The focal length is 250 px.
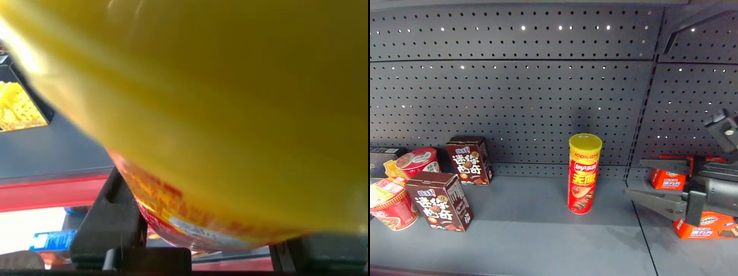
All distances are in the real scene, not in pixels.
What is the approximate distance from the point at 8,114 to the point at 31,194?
0.111 meters

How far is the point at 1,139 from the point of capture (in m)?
0.334

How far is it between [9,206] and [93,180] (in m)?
0.112

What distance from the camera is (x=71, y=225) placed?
0.587 m

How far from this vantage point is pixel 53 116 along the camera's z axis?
0.354 meters

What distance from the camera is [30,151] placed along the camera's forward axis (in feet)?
1.036

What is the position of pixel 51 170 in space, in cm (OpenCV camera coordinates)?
(-15.7, 3.9, 29.5)

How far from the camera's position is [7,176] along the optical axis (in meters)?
0.295

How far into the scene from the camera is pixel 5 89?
296 mm

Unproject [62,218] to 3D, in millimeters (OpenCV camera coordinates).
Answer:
(-291, 194, 595)

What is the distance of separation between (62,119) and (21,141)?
5.8cm

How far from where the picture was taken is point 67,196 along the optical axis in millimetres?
298

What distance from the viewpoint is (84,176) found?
290mm

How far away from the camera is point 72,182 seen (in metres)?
0.290

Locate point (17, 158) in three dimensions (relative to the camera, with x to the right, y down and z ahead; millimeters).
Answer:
(-208, 25, 311)
